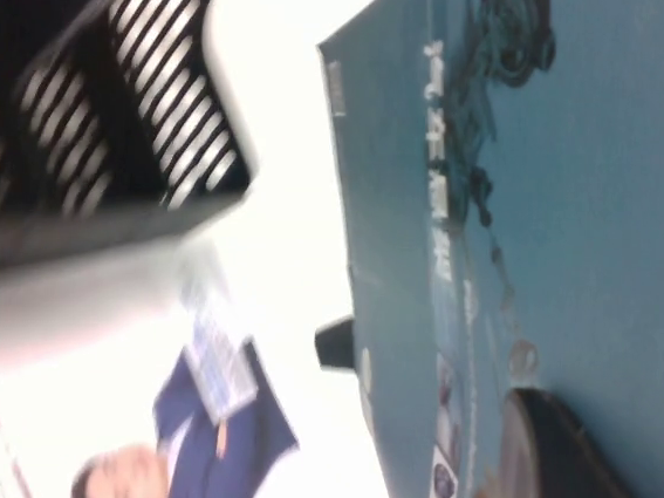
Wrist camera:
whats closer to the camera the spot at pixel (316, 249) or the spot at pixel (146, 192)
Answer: The spot at pixel (146, 192).
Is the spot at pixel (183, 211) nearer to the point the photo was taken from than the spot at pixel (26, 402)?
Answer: Nope.
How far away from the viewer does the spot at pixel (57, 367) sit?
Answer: About 417 millimetres.
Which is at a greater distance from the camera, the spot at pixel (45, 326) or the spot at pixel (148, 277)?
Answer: The spot at pixel (148, 277).
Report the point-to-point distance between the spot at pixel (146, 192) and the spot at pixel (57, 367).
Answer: About 150 millimetres.
